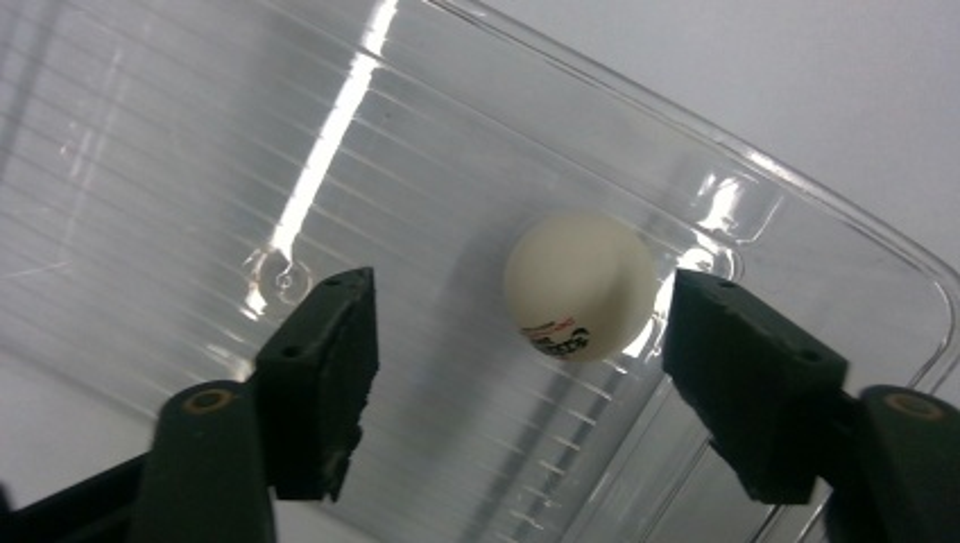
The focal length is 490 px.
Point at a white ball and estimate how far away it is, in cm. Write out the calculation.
Position in the image: (578, 277)
Edges: (506, 287), (655, 287)
Apparent span = 655 - 506 = 149 px
Physical span: about 3.0 cm
Depth = focal length * physical span / apparent span = 490 * 3.0 / 149 = 9.9 cm
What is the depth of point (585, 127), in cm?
15.2
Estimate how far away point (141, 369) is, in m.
0.176
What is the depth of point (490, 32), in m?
0.150
